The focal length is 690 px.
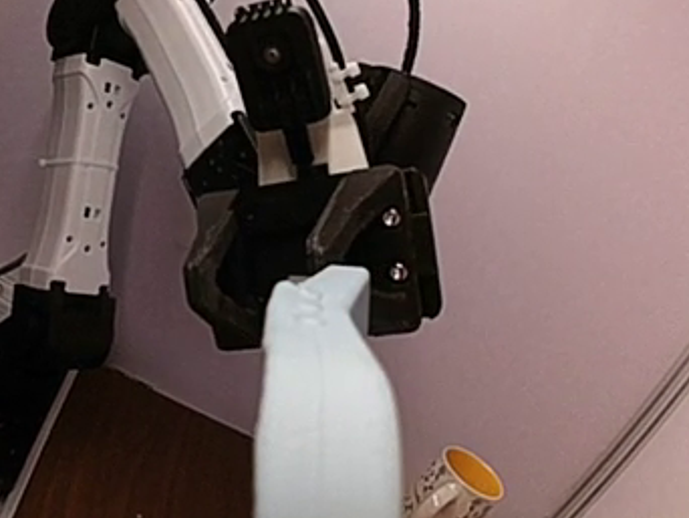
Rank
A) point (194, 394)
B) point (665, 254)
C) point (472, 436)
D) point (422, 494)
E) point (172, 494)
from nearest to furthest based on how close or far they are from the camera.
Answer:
point (172, 494) < point (422, 494) < point (194, 394) < point (665, 254) < point (472, 436)

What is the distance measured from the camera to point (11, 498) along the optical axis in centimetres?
48.6

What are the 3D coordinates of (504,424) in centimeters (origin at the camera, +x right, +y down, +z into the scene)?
(21.8, 22.4, 89.5)

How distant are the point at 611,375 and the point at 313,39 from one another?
0.77 m

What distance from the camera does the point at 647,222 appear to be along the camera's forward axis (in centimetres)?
81.3

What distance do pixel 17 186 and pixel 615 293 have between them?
743 mm

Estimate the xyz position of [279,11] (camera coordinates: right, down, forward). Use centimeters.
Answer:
(-2.6, -10.0, 26.2)

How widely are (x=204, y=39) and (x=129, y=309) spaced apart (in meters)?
0.40

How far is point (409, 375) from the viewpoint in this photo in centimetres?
84.5

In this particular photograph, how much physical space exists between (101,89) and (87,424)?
32.6 cm

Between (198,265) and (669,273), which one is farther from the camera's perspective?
(669,273)

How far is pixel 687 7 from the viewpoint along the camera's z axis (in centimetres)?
71.7

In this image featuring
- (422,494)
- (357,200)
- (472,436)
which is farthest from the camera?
(472,436)

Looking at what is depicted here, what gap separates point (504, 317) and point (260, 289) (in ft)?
1.96

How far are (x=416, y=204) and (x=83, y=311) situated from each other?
34.0cm

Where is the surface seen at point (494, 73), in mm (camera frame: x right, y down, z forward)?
(166, -202, 722)

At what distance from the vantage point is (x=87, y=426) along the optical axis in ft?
2.05

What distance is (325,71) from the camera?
0.28 metres

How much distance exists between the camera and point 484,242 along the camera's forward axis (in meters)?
0.79

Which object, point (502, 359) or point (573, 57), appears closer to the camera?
point (573, 57)

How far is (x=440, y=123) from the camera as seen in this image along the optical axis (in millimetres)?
349

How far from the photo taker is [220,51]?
449 mm

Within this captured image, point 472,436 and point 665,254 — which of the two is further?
point 472,436
